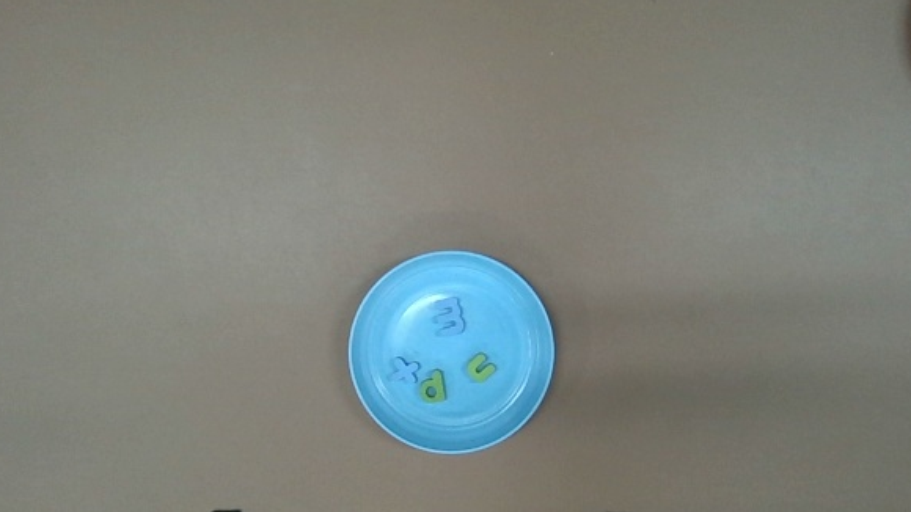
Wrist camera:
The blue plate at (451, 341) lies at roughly 61.3cm from the camera.
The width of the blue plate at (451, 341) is 20.0cm.
